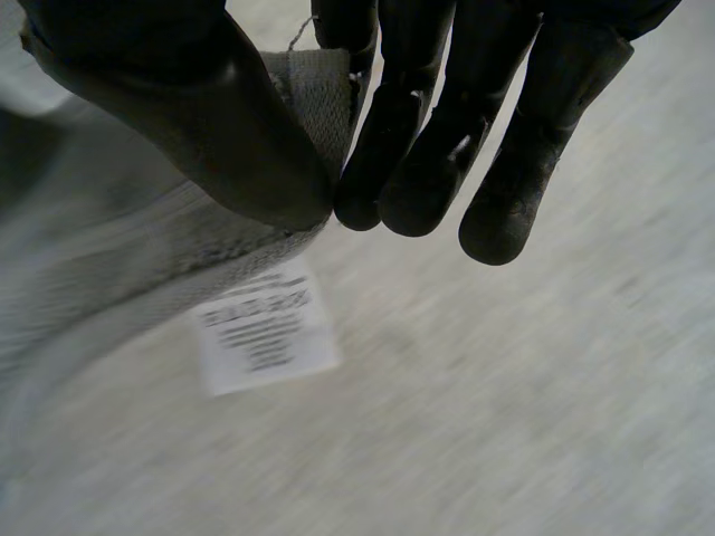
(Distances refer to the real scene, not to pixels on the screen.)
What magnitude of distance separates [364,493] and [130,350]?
30.4 cm

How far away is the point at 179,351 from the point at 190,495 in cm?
15.1

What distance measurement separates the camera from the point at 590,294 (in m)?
0.574

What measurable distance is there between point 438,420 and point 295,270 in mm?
244

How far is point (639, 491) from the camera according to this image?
499mm

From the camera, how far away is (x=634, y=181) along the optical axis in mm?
638

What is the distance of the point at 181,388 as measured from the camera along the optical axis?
487 mm

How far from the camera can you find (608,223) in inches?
24.05

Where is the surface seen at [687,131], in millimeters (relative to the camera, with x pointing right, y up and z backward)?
(520, 207, -678)

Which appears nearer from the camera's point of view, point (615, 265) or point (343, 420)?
point (343, 420)

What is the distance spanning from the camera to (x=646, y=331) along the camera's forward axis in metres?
0.565

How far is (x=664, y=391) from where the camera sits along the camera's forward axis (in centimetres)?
54.2

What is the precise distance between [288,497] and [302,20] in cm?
66.5

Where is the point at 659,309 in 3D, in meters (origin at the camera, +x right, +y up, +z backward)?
(0.405, -0.060, -0.577)

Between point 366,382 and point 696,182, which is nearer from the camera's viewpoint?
point 366,382

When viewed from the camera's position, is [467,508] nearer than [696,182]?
Yes

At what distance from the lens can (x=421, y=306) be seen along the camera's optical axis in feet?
1.786
